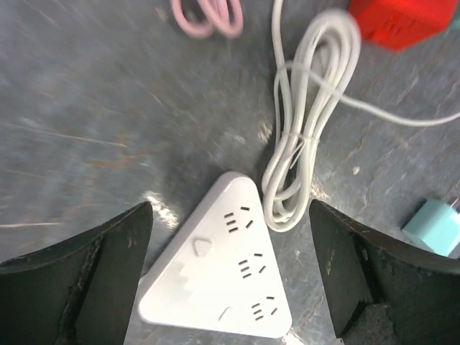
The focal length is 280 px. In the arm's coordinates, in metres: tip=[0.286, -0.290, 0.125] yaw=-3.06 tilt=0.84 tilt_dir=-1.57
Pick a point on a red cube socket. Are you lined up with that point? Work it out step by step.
Red cube socket: at (395, 24)
Where the gripper would land if lowered vertically: (223, 193)
Error right in the image ≈ 0.137 m
Error up in the image ≈ 0.133 m
Image right, in the arm's axes = (cos(yaw), sin(yaw)) = (cos(-3.06), sin(-3.06)) = (-0.997, -0.082)
Image up, in the arm's axes = (-sin(yaw), cos(yaw)) = (0.082, -0.997)
Move = error right · image right + error up · image up = 0.137 · (-0.997, -0.082) + 0.133 · (0.082, -0.997) = (-0.126, -0.144) m
Target = tip + move = (0.286, -0.290) + (-0.126, -0.144) = (0.160, -0.434) m
Distance to move = √((-0.126)² + (-0.144)²) = 0.191 m
Lined up (within 0.02 m)? 0.191 ≥ 0.02, so no
